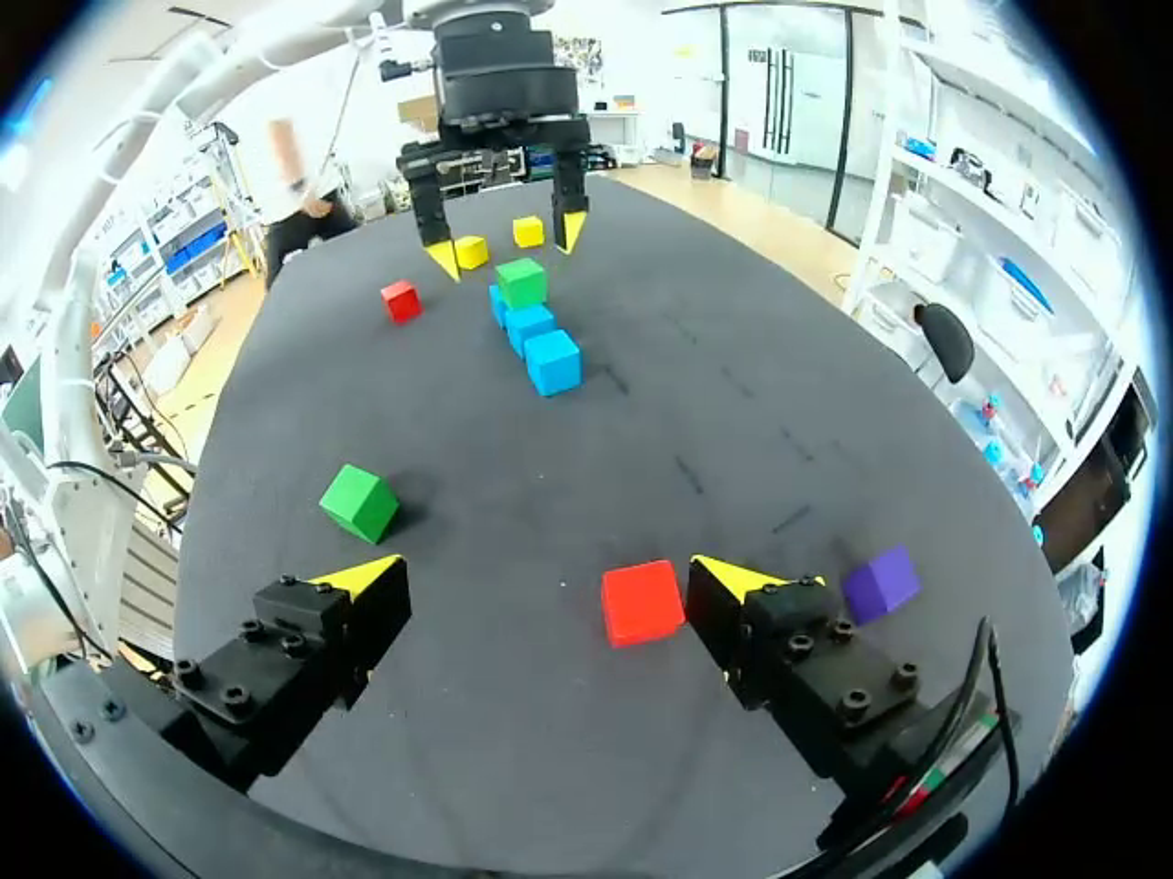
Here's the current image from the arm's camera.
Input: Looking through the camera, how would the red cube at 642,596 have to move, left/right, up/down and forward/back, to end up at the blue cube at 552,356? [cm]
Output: 3.9 centimeters left; 11.6 centimeters up; 10.4 centimeters forward
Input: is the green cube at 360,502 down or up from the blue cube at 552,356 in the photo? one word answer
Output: down
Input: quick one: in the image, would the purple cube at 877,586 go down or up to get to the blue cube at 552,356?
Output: up
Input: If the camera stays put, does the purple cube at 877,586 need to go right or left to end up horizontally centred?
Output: left
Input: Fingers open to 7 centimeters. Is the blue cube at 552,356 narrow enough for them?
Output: yes
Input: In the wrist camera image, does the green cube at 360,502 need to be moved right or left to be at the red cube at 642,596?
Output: right
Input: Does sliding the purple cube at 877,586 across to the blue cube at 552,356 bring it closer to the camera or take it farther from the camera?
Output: farther
